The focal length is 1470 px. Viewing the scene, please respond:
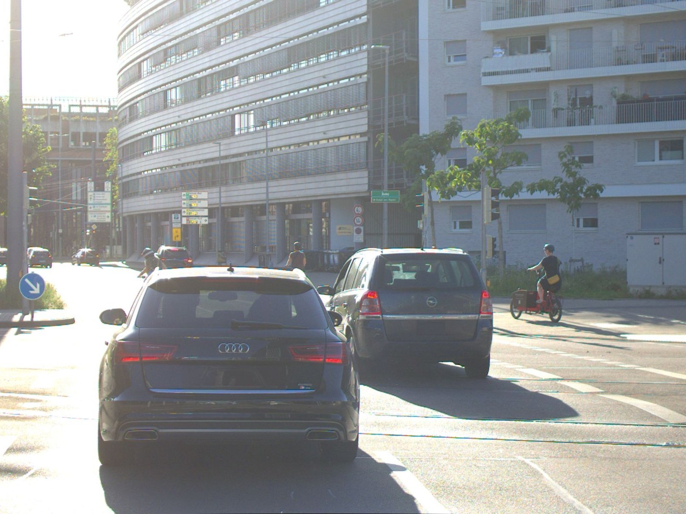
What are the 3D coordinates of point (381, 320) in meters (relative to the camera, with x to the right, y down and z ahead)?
(0.44, 0.72, 16.85)

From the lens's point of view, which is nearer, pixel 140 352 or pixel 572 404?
pixel 140 352

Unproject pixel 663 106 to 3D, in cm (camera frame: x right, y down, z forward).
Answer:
(1501, -704, 6906)

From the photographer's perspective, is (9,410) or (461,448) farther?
(9,410)

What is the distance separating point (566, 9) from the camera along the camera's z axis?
72166mm

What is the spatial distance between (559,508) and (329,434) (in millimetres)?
1503

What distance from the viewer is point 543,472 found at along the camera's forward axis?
10686 mm

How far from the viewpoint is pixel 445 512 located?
9.00 meters

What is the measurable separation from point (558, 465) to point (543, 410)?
3.93m

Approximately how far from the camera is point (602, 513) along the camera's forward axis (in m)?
8.83

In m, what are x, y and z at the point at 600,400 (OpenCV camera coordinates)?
(2.82, 1.56, 16.17)

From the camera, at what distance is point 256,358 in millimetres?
9316

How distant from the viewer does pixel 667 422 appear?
14.2 m

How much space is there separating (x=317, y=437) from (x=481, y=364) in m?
8.39

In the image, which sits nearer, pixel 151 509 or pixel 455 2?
pixel 151 509

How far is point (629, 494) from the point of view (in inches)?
382

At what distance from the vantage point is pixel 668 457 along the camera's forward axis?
39.1 ft

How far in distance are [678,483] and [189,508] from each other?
3450 millimetres

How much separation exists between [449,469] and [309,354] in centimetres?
183

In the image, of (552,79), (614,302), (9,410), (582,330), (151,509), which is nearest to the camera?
(151,509)

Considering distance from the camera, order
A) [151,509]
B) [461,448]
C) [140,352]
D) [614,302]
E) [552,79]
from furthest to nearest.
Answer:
[552,79] > [614,302] > [461,448] > [140,352] > [151,509]

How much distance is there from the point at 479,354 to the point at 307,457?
7.91 meters

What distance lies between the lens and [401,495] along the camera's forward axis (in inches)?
376
